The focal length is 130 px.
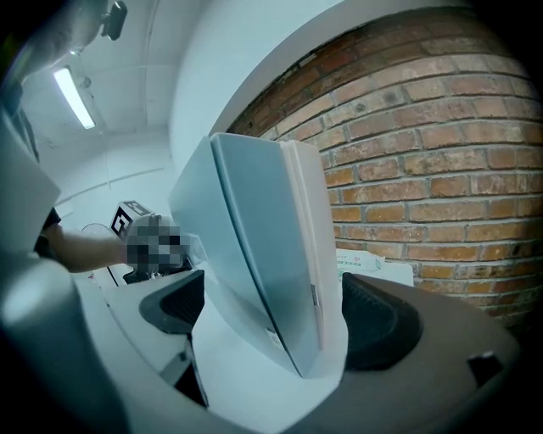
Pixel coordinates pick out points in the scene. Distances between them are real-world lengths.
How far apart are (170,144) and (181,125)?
1664 mm

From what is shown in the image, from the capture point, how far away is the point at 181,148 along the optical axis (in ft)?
4.125

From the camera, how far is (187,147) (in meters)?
1.004

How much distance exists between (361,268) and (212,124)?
0.837m

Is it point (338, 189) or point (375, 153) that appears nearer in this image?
point (375, 153)

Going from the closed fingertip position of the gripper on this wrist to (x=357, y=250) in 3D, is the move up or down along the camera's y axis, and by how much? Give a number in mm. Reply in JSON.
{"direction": "down", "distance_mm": 69}

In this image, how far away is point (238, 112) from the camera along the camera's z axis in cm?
49.9

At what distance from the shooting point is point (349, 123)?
0.280 metres

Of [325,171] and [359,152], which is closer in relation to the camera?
[359,152]

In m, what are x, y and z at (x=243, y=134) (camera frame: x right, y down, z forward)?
(-0.148, -0.421, 0.610)

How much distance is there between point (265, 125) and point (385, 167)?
0.474 meters

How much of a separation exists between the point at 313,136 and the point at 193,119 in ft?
3.053

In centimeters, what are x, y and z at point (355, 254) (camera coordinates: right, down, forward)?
(24.8, 12.2, 33.4)

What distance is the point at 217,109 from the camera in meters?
0.468

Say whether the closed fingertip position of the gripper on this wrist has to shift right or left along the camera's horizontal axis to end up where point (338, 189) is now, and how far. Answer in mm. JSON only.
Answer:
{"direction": "right", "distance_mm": 215}

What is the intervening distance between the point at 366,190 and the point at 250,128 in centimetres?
57.0

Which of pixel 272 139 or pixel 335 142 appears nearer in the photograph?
pixel 335 142

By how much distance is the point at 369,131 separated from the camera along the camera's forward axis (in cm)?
25.3

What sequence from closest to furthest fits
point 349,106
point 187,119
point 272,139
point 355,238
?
point 349,106
point 355,238
point 272,139
point 187,119

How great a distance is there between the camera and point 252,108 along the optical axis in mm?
508

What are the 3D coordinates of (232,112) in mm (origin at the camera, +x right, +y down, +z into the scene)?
(-181, -462, 481)

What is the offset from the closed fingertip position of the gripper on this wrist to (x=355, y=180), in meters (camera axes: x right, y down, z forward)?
(0.247, -0.149, 0.216)

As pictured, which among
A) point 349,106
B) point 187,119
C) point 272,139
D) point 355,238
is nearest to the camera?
point 349,106

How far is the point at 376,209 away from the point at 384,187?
0.066 meters

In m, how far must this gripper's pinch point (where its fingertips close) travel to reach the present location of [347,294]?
0.068

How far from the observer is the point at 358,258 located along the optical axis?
1.026 ft

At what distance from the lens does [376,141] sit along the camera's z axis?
25.0 cm
